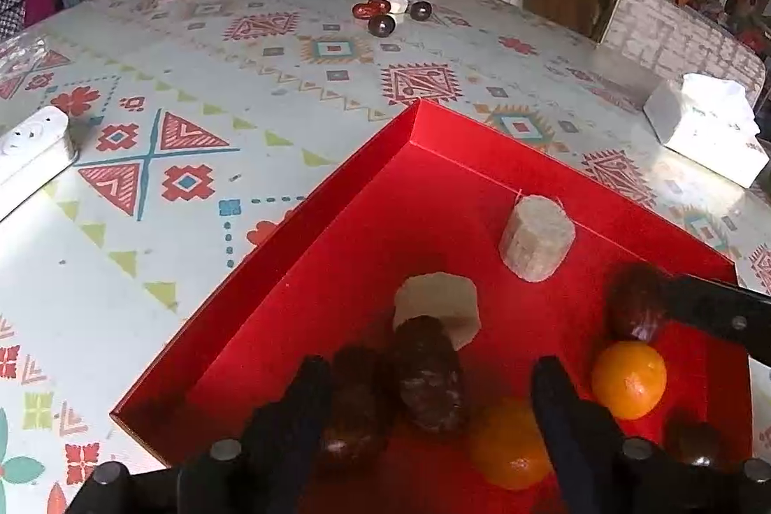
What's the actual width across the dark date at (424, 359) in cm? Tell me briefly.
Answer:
Just about 2.3 cm.
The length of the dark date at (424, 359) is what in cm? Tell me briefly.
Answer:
Roughly 4.2 cm at its longest.
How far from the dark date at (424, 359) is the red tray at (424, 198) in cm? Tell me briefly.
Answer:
Straight line: 12.2 cm.
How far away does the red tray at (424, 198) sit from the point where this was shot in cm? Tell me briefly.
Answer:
Close to 24.1 cm.
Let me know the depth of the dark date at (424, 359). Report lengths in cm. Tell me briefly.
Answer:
It's about 13.8 cm away.
